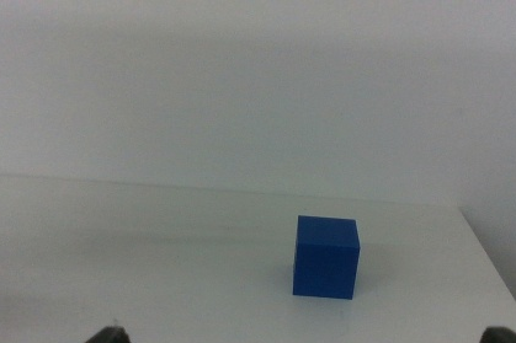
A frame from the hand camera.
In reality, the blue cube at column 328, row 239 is 0.049 meters wide.
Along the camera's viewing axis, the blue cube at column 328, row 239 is 0.444 meters out.
